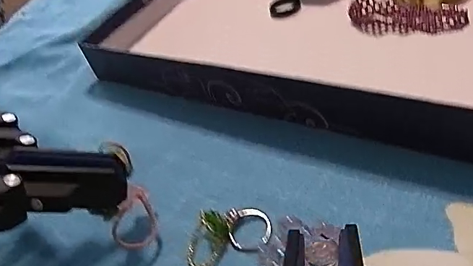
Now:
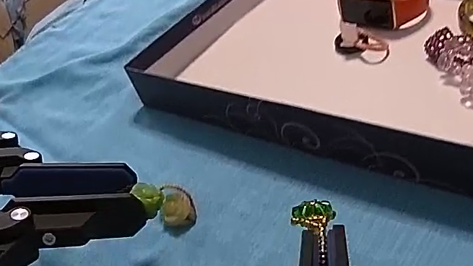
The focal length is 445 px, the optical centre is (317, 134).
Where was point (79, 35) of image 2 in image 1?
[45, 21]
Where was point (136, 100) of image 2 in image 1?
[90, 75]
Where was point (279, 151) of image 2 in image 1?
[209, 109]
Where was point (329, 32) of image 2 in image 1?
[266, 1]
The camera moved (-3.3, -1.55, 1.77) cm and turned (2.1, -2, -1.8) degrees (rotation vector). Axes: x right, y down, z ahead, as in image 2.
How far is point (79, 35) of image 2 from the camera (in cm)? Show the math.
In image 1: (45, 21)
Lens distortion: too large to triangulate
Depth ≈ 43.0 cm
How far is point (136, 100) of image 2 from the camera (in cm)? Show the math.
In image 1: (90, 75)
Lens distortion: too large to triangulate
Depth ≈ 30.0 cm
